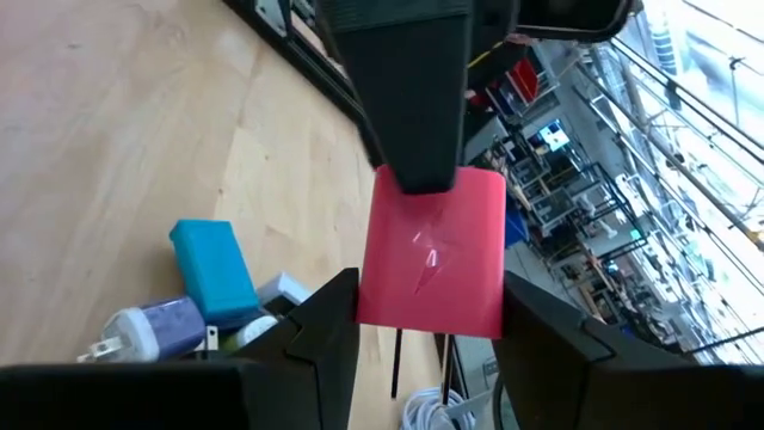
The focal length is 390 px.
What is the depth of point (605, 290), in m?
4.691
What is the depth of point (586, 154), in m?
4.974
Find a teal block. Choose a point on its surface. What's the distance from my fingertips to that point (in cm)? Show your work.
Where the fingertips would meet: pixel (421, 283), depth: about 10.9 cm
Teal block: pixel (214, 269), depth: about 22.5 cm
Forward = object depth - fingertip depth = 22.5 - 10.9 = 11.6 cm
Right of the fingertips: about -11.0 cm
Down from the fingertips: about 1.2 cm
Distance = sqrt(forward^2 + right^2 + down^2) = sqrt(11.6^2 + (-11.0)^2 + 1.2^2) = 16.0 cm
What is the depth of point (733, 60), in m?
3.486
